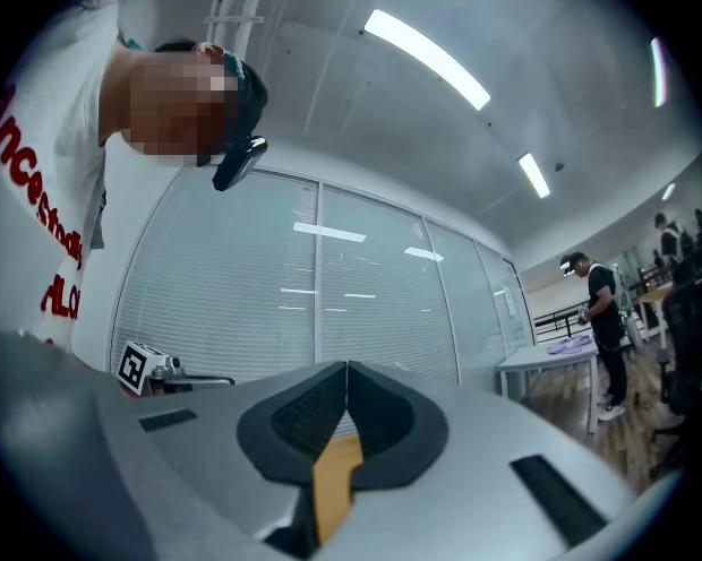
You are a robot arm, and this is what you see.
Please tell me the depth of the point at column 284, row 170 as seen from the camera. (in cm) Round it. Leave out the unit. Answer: 105
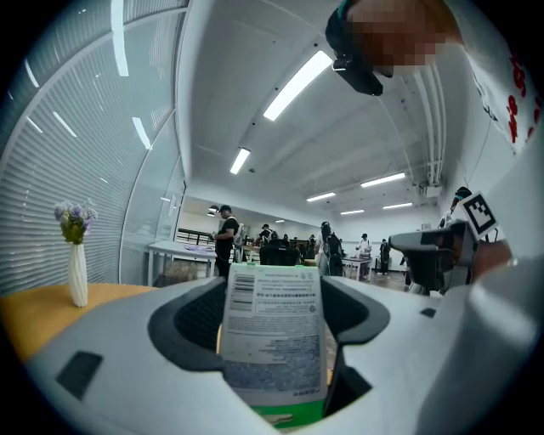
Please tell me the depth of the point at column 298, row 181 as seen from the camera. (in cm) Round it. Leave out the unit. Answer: 409
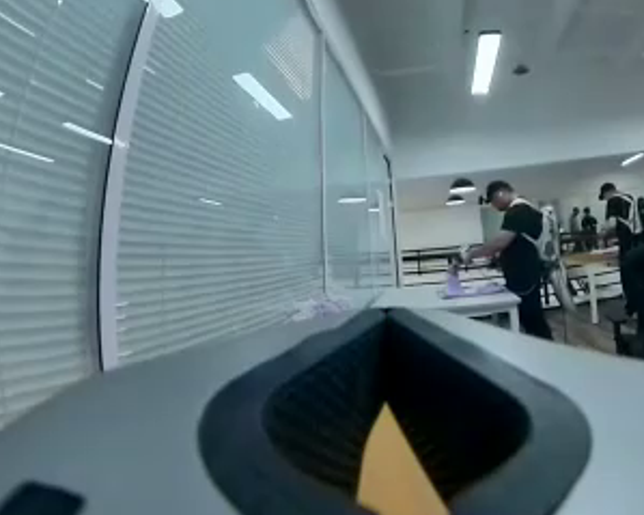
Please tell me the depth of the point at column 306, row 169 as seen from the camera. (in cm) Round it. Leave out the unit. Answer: 126
